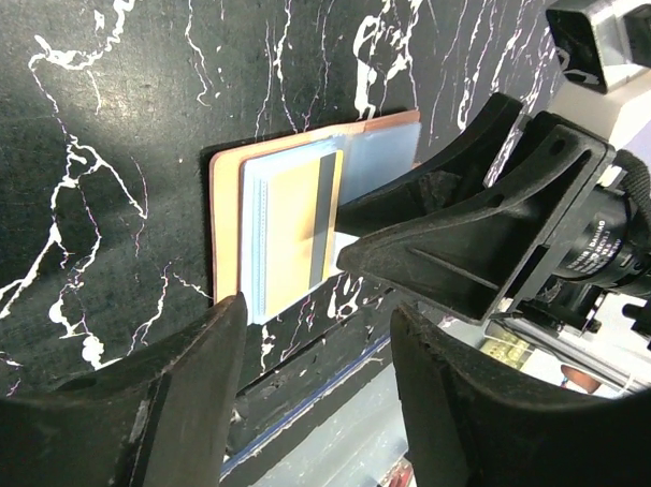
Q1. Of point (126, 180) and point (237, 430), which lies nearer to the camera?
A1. point (126, 180)

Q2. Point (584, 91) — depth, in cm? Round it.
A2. 20 cm

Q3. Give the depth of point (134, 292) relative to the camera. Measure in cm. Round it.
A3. 18 cm

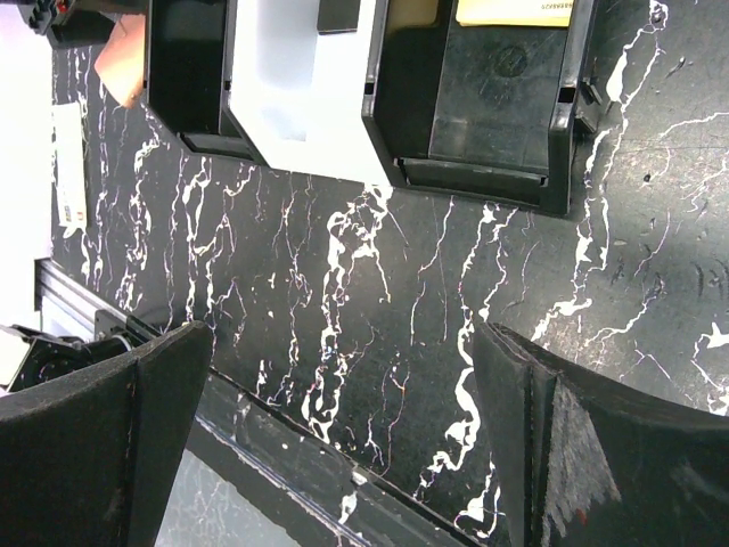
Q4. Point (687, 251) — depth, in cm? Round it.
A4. 25 cm

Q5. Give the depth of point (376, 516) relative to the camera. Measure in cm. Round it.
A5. 40 cm

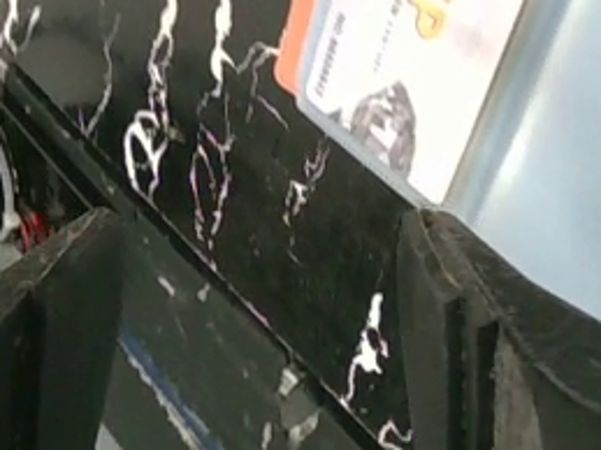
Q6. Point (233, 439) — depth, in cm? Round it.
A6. 35 cm

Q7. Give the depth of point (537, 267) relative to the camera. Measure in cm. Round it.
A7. 20 cm

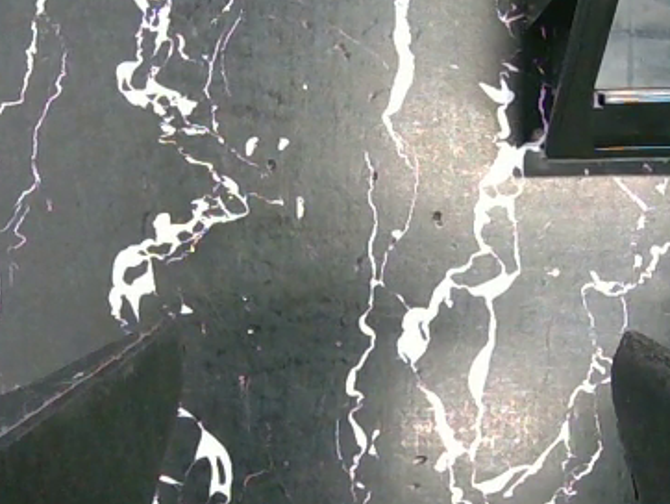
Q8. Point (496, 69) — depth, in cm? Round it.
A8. 27 cm

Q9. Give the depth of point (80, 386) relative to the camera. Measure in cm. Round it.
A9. 11 cm

